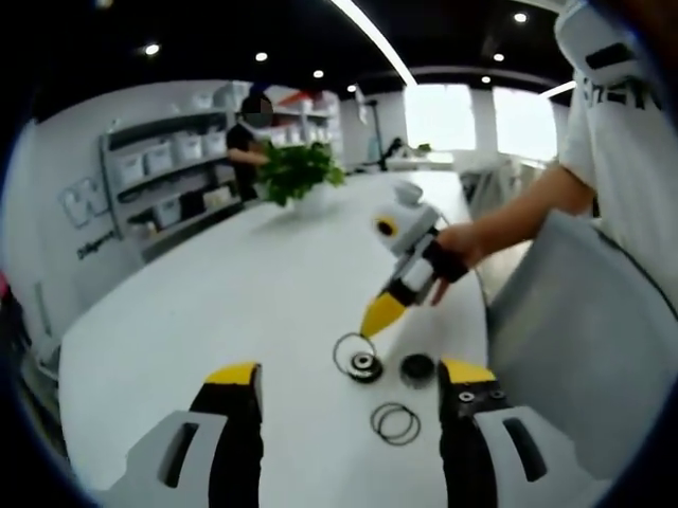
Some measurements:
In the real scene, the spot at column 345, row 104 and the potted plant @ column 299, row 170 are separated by 4.93 m, point to point.
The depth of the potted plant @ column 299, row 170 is 0.75 m.
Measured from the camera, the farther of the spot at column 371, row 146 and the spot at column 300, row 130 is the spot at column 300, row 130.
